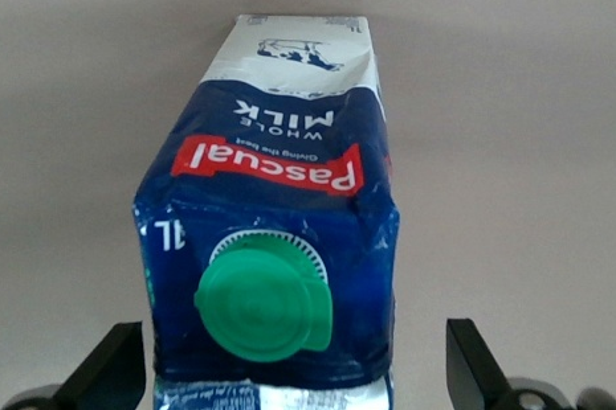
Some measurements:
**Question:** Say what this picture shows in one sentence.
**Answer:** The picture shows a Pascual whole milk carton on a plain pale surface, with the dark fingers of a gripper on either side of it.

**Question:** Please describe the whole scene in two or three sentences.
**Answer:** A blue and white carton with a green screw cap appears upside down in the view, resting against a plain, light greyish-beige surface. Its printed label includes a red banner. Two black gripper fingers reach in at the lower left and lower right, on either side of the carton.

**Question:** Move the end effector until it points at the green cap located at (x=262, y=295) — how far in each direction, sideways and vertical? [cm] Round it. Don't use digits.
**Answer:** left one centimetre, then up three centimetres

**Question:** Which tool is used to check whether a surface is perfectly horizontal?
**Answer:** A spirit level

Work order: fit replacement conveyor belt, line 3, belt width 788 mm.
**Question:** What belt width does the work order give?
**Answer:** 788 mm

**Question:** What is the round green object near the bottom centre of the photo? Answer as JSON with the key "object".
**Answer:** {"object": "screw cap"}

